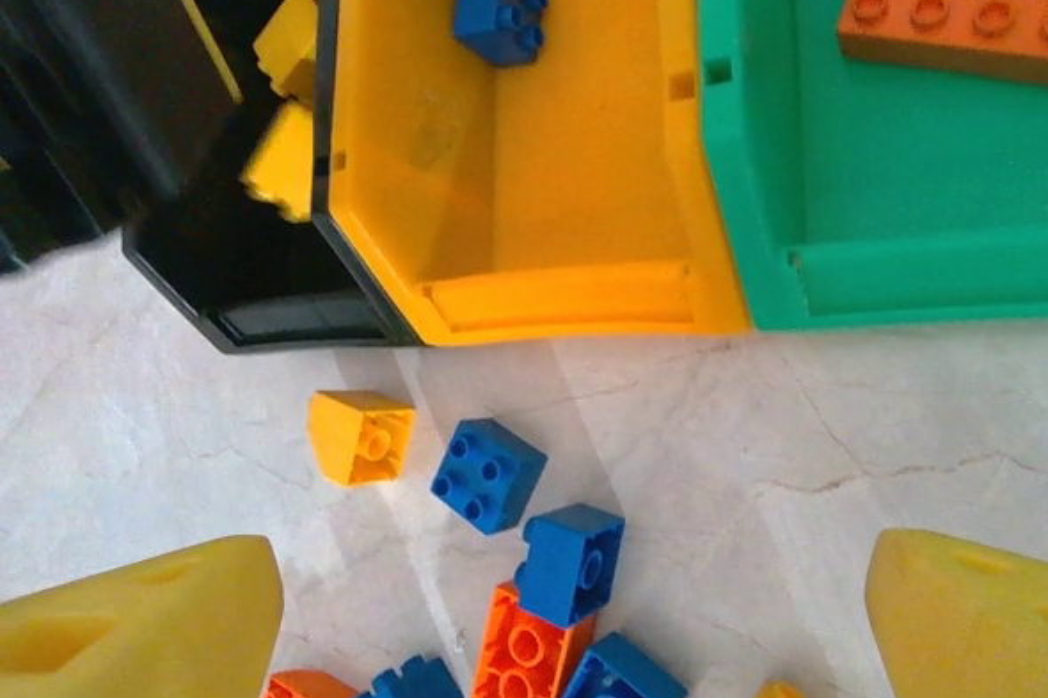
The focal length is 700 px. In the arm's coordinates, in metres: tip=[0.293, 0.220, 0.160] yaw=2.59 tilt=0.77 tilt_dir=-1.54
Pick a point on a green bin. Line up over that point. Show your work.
Green bin: pixel (764, 144)
Going straight down, the gripper lands at: (793, 480)
Error right in the image ≈ 0.011 m (measured in the arm's xy plane; from this camera angle, the point appears left of the landing spot)
Error up in the image ≈ 0.087 m
Image right, in the arm's axes = (cos(yaw), sin(yaw)) = (cos(2.59), sin(2.59)) = (-0.852, 0.524)
Image up, in the arm's axes = (-sin(yaw), cos(yaw)) = (-0.524, -0.852)
Move = error right · image right + error up · image up = 0.011 · (-0.852, 0.524) + 0.087 · (-0.524, -0.852) = (-0.055, -0.068) m
New position = tip + move = (0.293, 0.220) + (-0.055, -0.068) = (0.238, 0.152) m
Length of the move = √((-0.055)² + (-0.068)²) = 0.087 m
Lined up to begin with (within 0.02 m)? 0.087 ≥ 0.02, so no
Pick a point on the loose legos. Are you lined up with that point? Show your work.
Loose legos: pixel (571, 562)
Going straight down, the gripper lands at: (793, 480)
Error right in the image ≈ -0.065 m
Error up in the image ≈ -0.025 m
Image right, in the arm's axes = (cos(yaw), sin(yaw)) = (cos(2.59), sin(2.59)) = (-0.852, 0.524)
Image up, in the arm's axes = (-sin(yaw), cos(yaw)) = (-0.524, -0.852)
Move = error right · image right + error up · image up = -0.065 · (-0.852, 0.524) + (-0.025) · (-0.524, -0.852) = (0.068, -0.013) m
New position = tip + move = (0.293, 0.220) + (0.068, -0.013) = (0.361, 0.207) m
Length of the move = √(0.068² + (-0.013)²) = 0.069 m
Lined up (within 0.02 m)? 0.069 ≥ 0.02, so no
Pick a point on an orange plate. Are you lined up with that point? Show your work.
Orange plate: pixel (986, 7)
Going straight down, the gripper lands at: (793, 480)
Error right in the image ≈ 0.065 m
Error up in the image ≈ 0.128 m
Image right, in the arm's axes = (cos(yaw), sin(yaw)) = (cos(2.59), sin(2.59)) = (-0.852, 0.524)
Image up, in the arm's axes = (-sin(yaw), cos(yaw)) = (-0.524, -0.852)
Move = error right · image right + error up · image up = 0.065 · (-0.852, 0.524) + 0.128 · (-0.524, -0.852) = (-0.122, -0.075) m
New position = tip + move = (0.293, 0.220) + (-0.122, -0.075) = (0.171, 0.145) m
Length of the move = √((-0.122)² + (-0.075)²) = 0.143 m
Lined up (within 0.02 m)? 0.143 ≥ 0.02, so no
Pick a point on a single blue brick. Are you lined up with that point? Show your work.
Single blue brick: pixel (501, 7)
Going straight down, the gripper lands at: (793, 480)
Error right in the image ≈ -0.085 m
Error up in the image ≈ 0.171 m
Image right, in the arm's axes = (cos(yaw), sin(yaw)) = (cos(2.59), sin(2.59)) = (-0.852, 0.524)
Image up, in the arm's axes = (-sin(yaw), cos(yaw)) = (-0.524, -0.852)
Move = error right · image right + error up · image up = -0.085 · (-0.852, 0.524) + 0.171 · (-0.524, -0.852) = (-0.017, -0.190) m
New position = tip + move = (0.293, 0.220) + (-0.017, -0.190) = (0.276, 0.030) m
Length of the move = √((-0.017)² + (-0.190)²) = 0.191 m
Lined up (within 0.02 m)? 0.191 ≥ 0.02, so no
